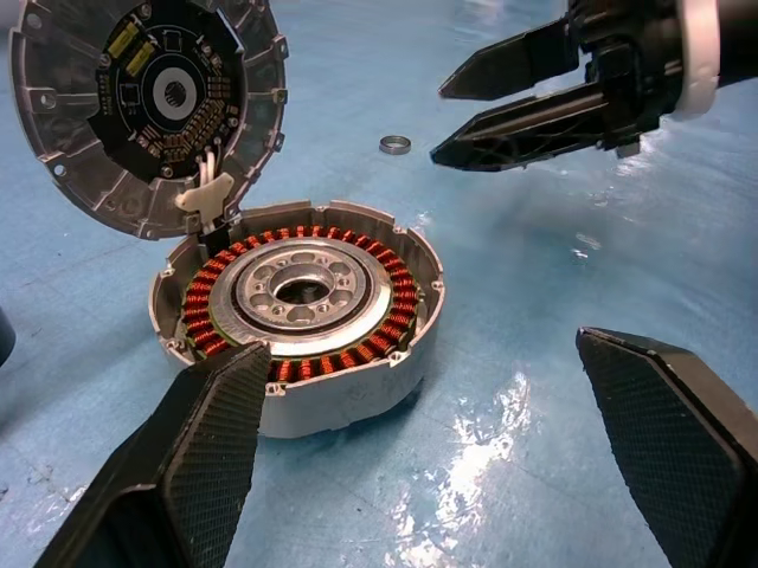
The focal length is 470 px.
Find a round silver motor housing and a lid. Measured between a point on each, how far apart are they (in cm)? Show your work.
Round silver motor housing: at (333, 401), depth: about 12.3 cm
Lid: at (130, 88), depth: about 12.2 cm
Gap across the image: about 9.9 cm
Depth gap = 12.3 - 12.2 = 0.1 cm
Straight-line distance = sqrt(gap across the image^2 + depth gap^2) = sqrt(9.9^2 + 0.1^2) = 9.9 cm
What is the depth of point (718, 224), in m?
0.258
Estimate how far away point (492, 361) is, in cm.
17.1
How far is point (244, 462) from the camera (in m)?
0.085
